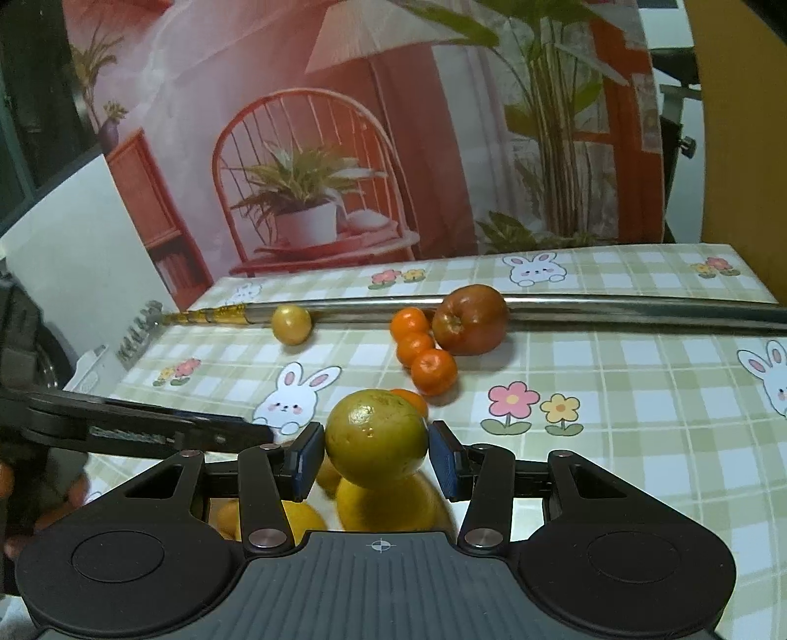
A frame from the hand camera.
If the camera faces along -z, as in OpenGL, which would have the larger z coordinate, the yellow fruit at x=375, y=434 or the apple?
The yellow fruit.
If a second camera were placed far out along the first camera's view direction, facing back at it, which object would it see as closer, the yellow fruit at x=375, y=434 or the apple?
The apple.
